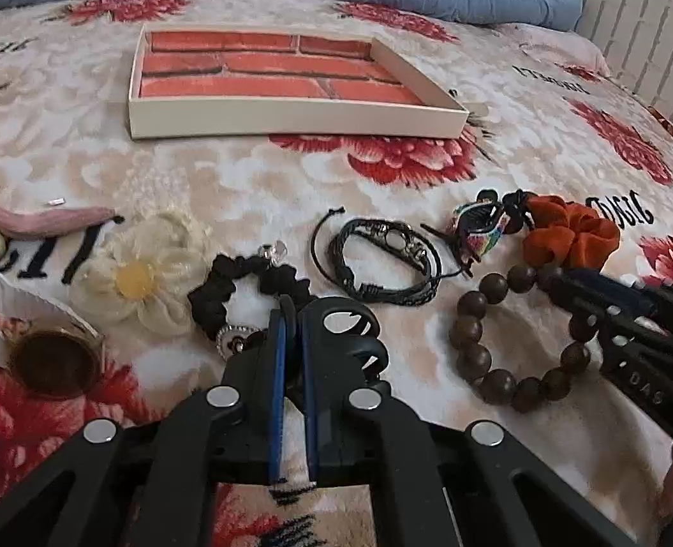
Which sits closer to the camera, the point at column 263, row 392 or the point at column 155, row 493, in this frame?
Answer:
It's the point at column 155, row 493.
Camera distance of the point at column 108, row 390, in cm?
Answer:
Somewhere near 15.4 cm.
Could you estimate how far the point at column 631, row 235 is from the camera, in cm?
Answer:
Roughly 35.4 cm from the viewpoint.
